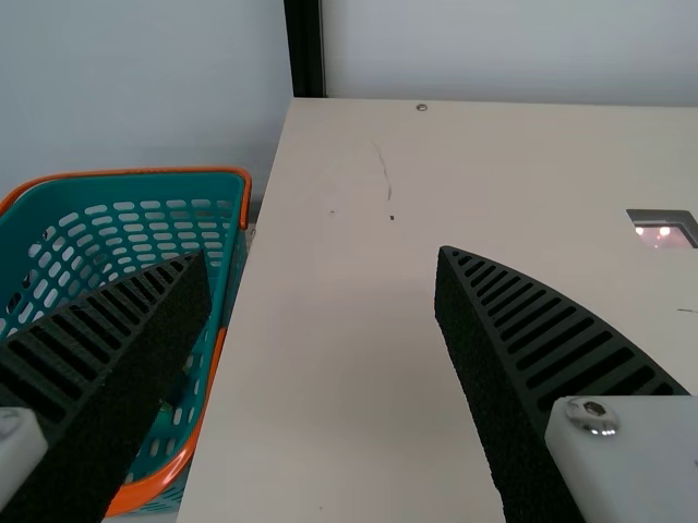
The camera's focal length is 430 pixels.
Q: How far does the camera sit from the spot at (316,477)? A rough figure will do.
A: approximately 0.26 m
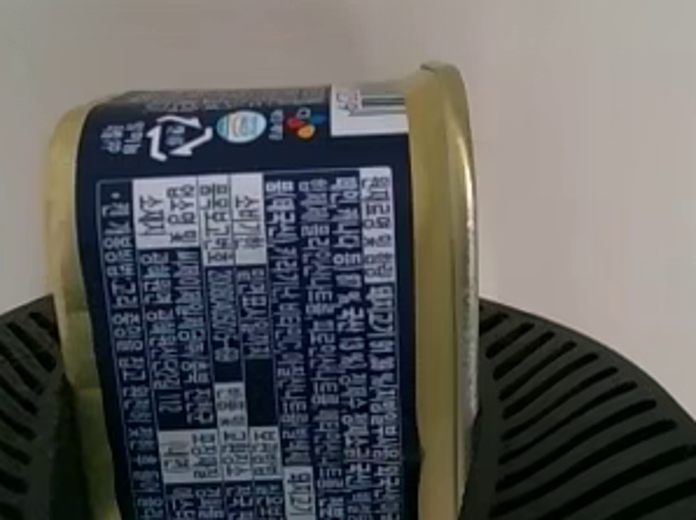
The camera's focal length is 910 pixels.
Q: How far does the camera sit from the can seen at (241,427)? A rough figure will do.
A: approximately 0.11 m
